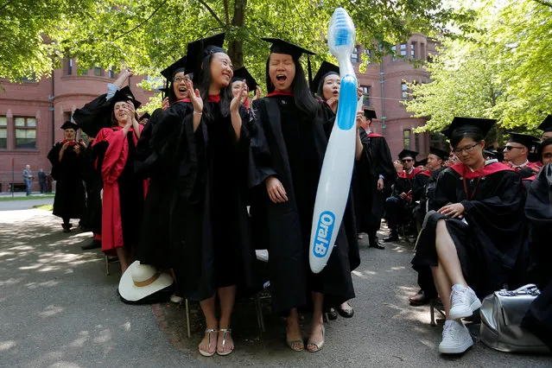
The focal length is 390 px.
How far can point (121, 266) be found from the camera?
4953mm

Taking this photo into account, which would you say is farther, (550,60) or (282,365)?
(550,60)

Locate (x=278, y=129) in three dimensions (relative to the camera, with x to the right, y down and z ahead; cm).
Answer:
(2, -42, 302)

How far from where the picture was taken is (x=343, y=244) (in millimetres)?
2967

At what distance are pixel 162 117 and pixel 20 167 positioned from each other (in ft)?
86.2

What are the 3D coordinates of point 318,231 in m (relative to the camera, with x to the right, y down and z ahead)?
(0.30, 0.34, 2.75)

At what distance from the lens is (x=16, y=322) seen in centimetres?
356

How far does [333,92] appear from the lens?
3.98m

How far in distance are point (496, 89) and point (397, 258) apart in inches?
783

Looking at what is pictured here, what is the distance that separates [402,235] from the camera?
8.68 meters

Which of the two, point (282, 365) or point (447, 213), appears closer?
point (282, 365)

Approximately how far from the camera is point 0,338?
3225 millimetres

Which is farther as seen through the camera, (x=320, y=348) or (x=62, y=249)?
(x=62, y=249)

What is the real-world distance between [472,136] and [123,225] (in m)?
3.86

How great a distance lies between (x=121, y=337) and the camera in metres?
3.24

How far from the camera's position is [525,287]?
10.1 feet

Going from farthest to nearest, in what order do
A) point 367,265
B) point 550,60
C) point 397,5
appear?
point 550,60
point 397,5
point 367,265

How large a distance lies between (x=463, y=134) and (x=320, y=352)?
222 centimetres

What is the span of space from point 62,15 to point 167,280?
946 centimetres

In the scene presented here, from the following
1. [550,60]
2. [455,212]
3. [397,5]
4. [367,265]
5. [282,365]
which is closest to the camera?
[282,365]

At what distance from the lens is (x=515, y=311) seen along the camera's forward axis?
2885mm

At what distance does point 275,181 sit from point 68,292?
3069 mm

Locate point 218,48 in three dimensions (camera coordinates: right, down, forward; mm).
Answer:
(-478, -1116, 3230)
